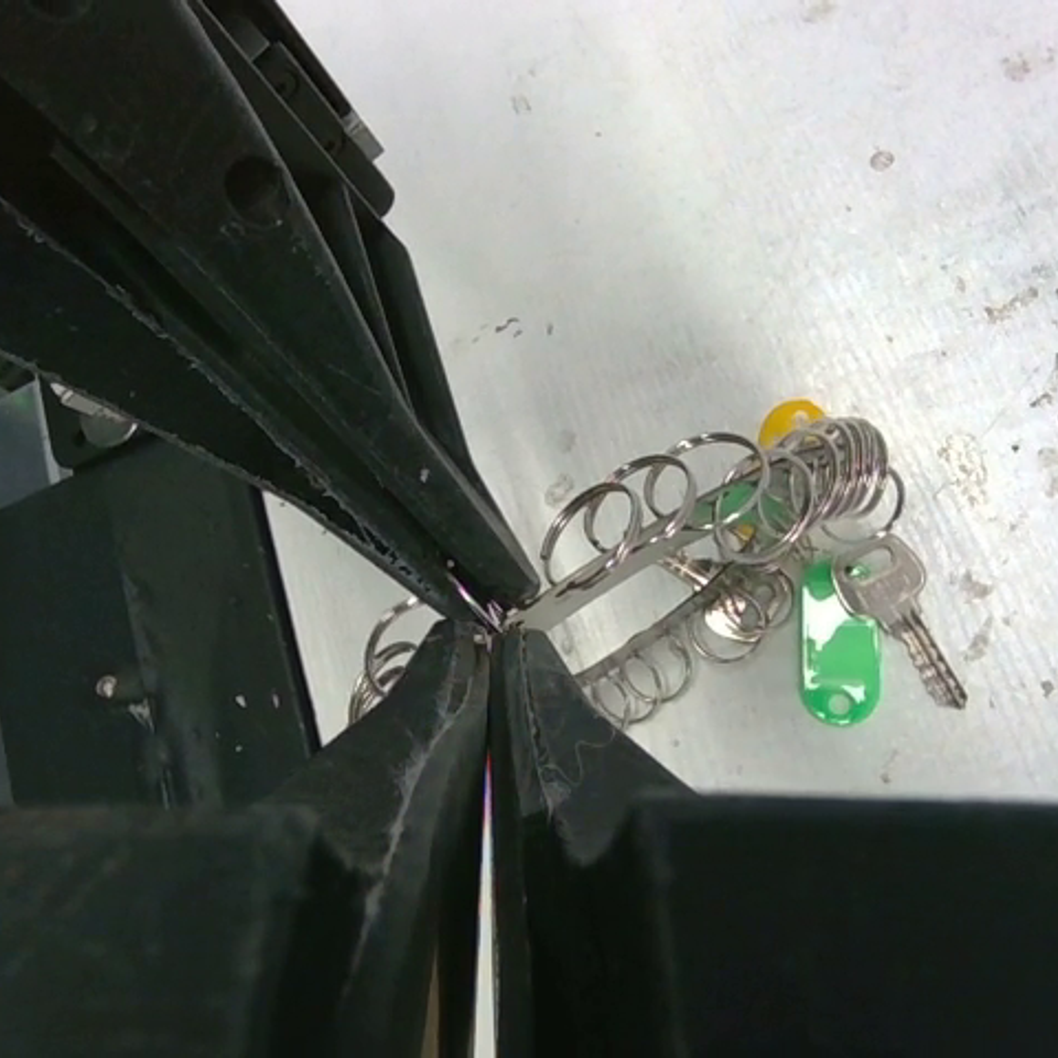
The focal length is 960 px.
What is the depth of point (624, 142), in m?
0.33
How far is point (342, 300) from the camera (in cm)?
13.6
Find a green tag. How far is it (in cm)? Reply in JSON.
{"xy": [840, 682], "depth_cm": 28.0}
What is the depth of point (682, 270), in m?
0.32
